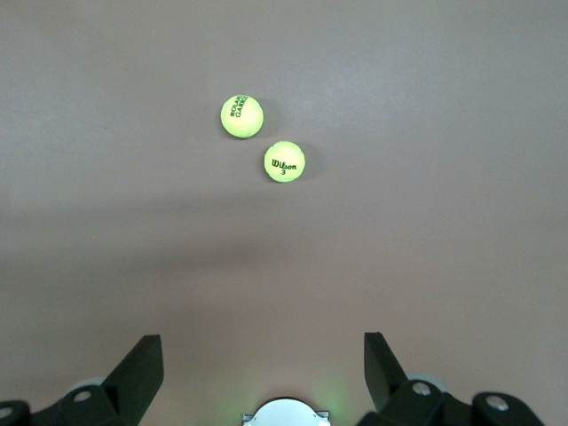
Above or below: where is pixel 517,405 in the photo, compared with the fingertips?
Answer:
Below
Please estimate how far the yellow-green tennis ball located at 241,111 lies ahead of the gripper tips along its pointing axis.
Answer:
39 centimetres
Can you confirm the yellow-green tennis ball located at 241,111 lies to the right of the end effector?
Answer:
No
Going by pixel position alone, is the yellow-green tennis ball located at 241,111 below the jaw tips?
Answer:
No
